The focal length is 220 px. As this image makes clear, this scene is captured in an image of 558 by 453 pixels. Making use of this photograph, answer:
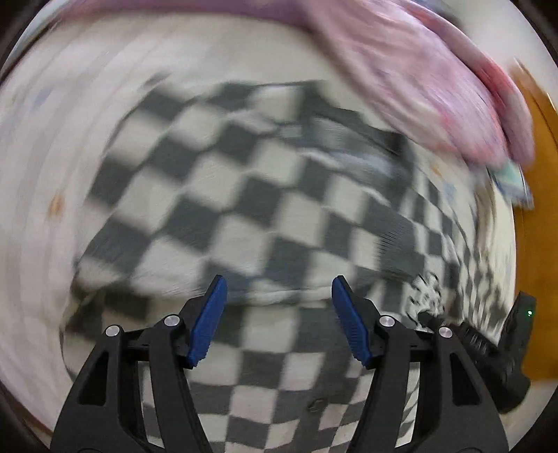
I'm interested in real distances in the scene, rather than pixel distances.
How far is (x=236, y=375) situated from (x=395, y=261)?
9.34 inches

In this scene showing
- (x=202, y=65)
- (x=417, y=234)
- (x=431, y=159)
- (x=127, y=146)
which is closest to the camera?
(x=127, y=146)

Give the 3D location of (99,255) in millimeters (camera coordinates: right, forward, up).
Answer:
(-154, 131, -28)

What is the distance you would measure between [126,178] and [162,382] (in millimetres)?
180

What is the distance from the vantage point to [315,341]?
0.19m

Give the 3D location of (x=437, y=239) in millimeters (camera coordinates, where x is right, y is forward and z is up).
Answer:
(276, 294, -30)

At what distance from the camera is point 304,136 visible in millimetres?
241

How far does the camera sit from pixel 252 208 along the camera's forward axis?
0.20 m

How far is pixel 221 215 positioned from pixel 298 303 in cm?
11.0

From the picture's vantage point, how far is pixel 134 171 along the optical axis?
0.16 metres

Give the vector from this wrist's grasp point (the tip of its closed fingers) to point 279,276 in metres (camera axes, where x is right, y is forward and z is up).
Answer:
(0.000, 0.062, -0.015)

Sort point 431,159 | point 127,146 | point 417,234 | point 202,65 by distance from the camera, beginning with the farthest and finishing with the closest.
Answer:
point 431,159
point 417,234
point 202,65
point 127,146

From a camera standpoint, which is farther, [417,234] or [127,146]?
[417,234]

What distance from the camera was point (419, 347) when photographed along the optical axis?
0.06 metres

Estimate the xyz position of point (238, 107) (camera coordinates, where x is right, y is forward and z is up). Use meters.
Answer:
(-0.046, 0.212, 0.130)

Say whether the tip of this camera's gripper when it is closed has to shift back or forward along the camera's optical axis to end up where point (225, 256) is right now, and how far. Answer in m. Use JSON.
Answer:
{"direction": "forward", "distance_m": 0.049}

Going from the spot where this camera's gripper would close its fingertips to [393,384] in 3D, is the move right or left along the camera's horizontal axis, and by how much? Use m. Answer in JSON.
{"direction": "right", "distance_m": 0.036}

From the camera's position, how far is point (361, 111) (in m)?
0.31

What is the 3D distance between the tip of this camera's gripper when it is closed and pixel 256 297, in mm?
60

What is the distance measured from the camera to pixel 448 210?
1.064ft

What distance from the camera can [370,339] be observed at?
0.07 m

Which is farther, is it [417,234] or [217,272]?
[417,234]

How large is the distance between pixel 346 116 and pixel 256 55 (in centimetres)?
17.4

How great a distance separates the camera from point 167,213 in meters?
0.17

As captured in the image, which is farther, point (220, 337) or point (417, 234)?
point (417, 234)

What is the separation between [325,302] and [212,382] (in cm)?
13.8

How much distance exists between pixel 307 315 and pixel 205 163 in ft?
0.58
